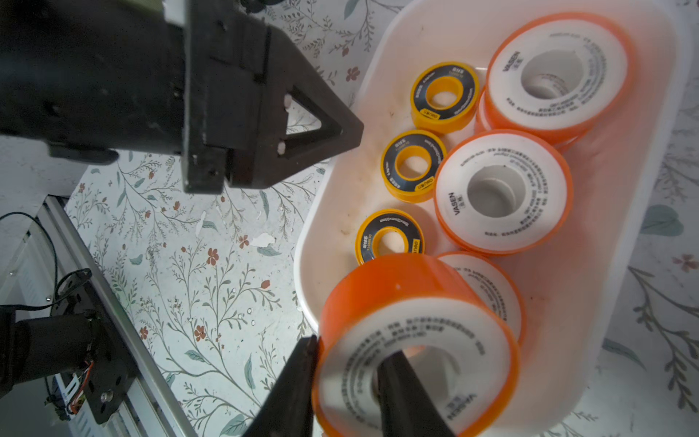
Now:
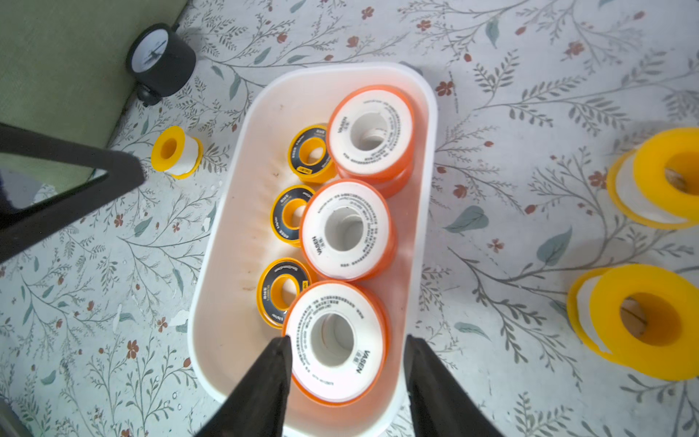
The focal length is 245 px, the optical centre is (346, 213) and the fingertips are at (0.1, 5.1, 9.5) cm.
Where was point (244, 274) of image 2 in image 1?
[344, 216]
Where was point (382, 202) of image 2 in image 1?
[560, 168]
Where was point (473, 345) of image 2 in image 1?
[620, 370]
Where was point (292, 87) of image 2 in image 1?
[443, 5]
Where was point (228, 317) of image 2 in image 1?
[327, 257]
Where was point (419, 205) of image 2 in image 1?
[636, 184]
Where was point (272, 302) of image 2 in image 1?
[373, 252]
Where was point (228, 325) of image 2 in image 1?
[325, 265]
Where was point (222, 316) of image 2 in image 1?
[322, 254]
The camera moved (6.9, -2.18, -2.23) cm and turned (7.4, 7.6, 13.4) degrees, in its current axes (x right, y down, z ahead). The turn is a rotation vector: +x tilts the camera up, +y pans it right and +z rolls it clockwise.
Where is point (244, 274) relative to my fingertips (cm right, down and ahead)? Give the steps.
In image 1: (344, 216)
Lens distortion: small
With the camera's turn undone = (344, 216) rotated by (-7.4, -7.6, -13.4) degrees = (316, 252)
Disparity in x = 316 - 244 = 72 px
Pixels from centre = 316 - 346 = -30 px
Depth = (focal length * move right - pixels from centre * move ahead) / disparity = (245 * 6.9 - (-30) * (-2.23)) / 72 = (1690.5 - 66.9) / 72 = 1623.6 / 72 = 22.5 cm
Right of the camera ≈ -9.4 cm
Down from the camera ≈ 5.2 cm
From the fingertips = (right, down, depth) - fingertips = (-9.4, 5.2, 22.5) - (0.1, 5.1, 9.5) = (-9.5, 0.1, 13.0) cm
Between the fingers? no
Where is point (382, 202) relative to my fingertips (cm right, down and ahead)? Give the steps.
In image 1: (560, 168)
Lens distortion: small
With the camera's turn undone = (560, 168) rotated by (-7.4, -7.6, -13.4) degrees = (494, 164)
Disparity in x = 494 - 382 = 112 px
Pixels from centre = 494 - 346 = 148 px
Depth = (focal length * move right - pixels from centre * move ahead) / disparity = (245 * 6.9 - 148 * (-2.23)) / 112 = (1690.5 - (-330.04)) / 112 = 2020.54 / 112 = 18.0 cm
Right of the camera = (x - centre x) * depth / focal length = (382 - 346) * 18.0 / 245 = 2.6 cm
Down from the camera = (y - centre y) * depth / focal length = (202 - 213) * 18.0 / 245 = -0.8 cm
From the fingertips = (right, down, depth) - fingertips = (2.6, -0.8, 18.0) - (0.1, 5.1, 9.5) = (2.5, -5.9, 8.5) cm
Between the fingers? no
